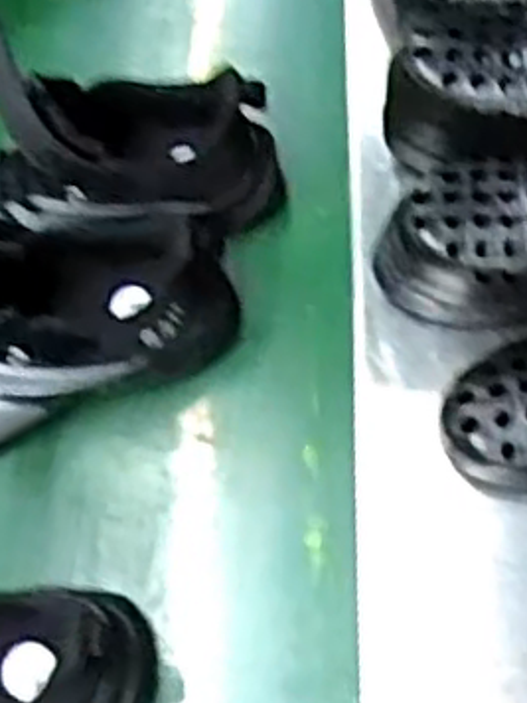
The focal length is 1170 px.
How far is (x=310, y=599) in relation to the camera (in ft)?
1.97

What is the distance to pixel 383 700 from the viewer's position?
565 mm

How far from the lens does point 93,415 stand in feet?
2.12

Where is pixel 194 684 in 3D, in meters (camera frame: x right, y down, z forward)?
(-0.031, 0.154, 0.594)

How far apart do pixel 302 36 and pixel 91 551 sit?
328 millimetres

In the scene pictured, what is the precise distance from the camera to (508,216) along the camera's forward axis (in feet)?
1.78

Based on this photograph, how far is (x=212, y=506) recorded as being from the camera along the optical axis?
624 mm

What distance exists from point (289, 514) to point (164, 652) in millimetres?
87

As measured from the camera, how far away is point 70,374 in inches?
24.06

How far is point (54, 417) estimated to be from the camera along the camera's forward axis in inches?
25.30

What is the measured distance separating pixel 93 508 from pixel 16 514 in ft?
0.13

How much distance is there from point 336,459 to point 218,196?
15.8 cm

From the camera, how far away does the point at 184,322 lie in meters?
0.63

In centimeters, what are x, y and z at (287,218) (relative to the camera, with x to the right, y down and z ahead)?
(1.3, -7.7, 67.4)

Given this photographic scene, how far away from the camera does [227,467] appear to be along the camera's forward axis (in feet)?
2.06

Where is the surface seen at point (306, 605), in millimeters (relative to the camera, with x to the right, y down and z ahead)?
(22, 121, 599)
